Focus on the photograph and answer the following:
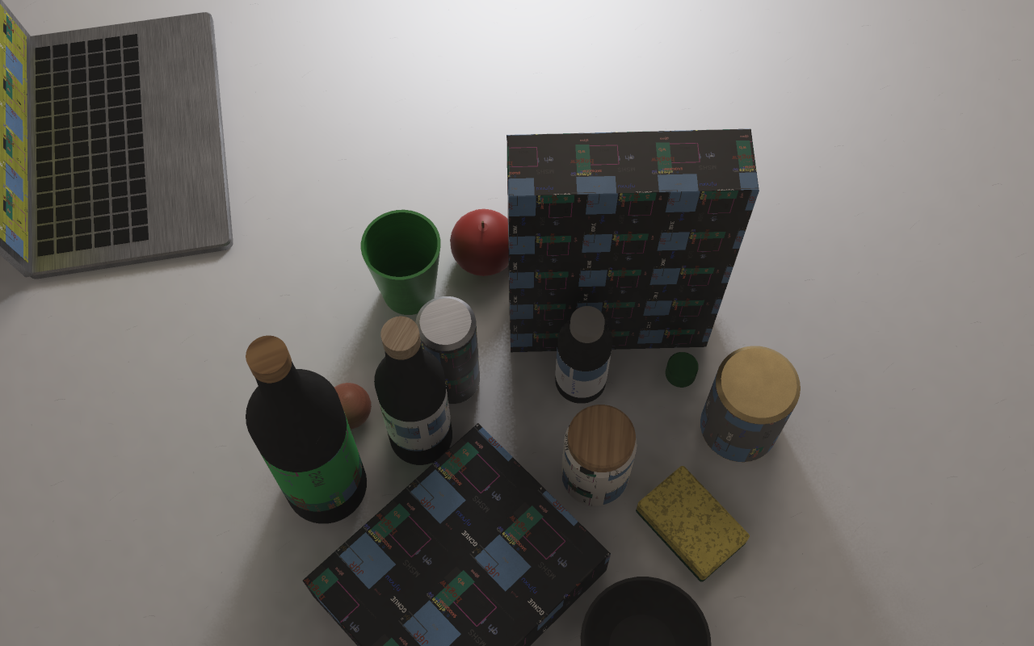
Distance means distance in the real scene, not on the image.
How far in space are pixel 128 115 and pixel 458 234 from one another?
39.6 centimetres

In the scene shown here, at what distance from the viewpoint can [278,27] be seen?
1.38 m

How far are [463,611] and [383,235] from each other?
0.37 meters

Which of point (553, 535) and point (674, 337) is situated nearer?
point (553, 535)

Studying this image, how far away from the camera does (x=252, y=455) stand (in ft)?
3.81

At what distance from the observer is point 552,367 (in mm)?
1200

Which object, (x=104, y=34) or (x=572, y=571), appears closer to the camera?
(x=572, y=571)

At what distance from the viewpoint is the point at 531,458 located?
3.806 feet

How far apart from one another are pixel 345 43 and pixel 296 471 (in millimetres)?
570

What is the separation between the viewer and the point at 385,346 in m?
0.96

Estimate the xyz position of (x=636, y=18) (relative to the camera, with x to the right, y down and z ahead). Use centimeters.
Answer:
(13.5, -34.2, 138.1)

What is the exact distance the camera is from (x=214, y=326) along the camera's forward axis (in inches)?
47.99

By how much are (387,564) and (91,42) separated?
0.69 m

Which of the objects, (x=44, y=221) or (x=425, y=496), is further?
(x=44, y=221)

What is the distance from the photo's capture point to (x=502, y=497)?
108.0 centimetres

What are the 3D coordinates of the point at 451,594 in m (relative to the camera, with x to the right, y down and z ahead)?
(-0.055, 0.231, 1.043)

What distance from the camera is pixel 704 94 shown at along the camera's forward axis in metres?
1.34
